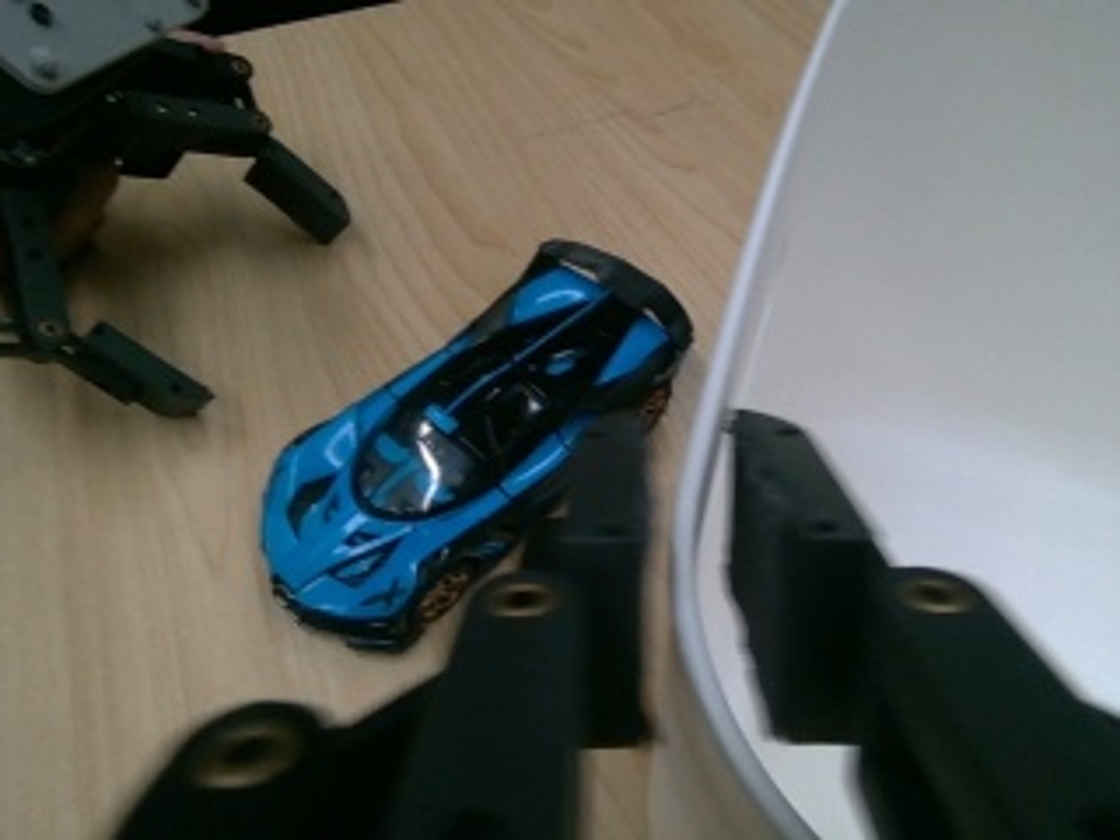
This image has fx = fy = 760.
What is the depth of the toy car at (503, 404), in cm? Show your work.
Real size ≈ 15.4 cm
Opposite edges: (284, 603), (645, 277)
Size in pixels = √((645 - 284)² + (603 - 277)²) = 486 px
Depth = focal length × real size / size in pixels = 760 × 15.4 / 486 = 24.1 cm
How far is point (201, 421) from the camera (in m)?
0.26
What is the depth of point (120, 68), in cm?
23.2
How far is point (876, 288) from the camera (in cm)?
21.3
